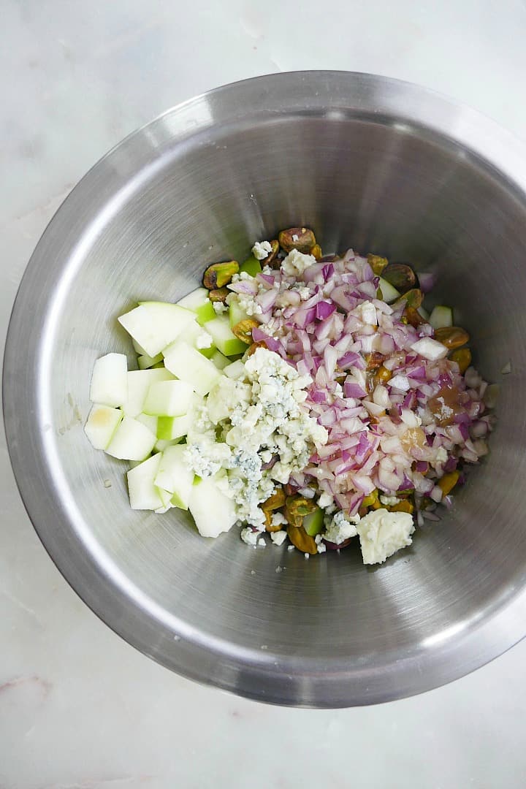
Input: How wide must the gripper open to fit around the salad ingredient pile at x=296, y=401? Measure in mm. Roughly is fine. Answer in JSON.
Output: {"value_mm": 178}
Input: What's the as-the-crow-flies distance from the crumbled blue cheese at x=256, y=432 to the salad ingredient pile at x=296, y=401? Measure in mm. Roughly is fine. Answer in JSON.
Output: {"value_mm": 23}
Input: The crumbled blue cheese at x=256, y=432 — how wide is it in reality? Measure in mm. Roughly is fine. Answer in JSON.
Output: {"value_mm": 55}
Input: The apple cube with green skin at x=156, y=324 — depth? Measure in mm. Roughly is fine. Answer in JSON.
Output: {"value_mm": 364}
Input: Determine the physical width of the apple cube with green skin at x=156, y=324. Measure in mm. Roughly is fine. Answer in JSON.
Output: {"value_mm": 30}
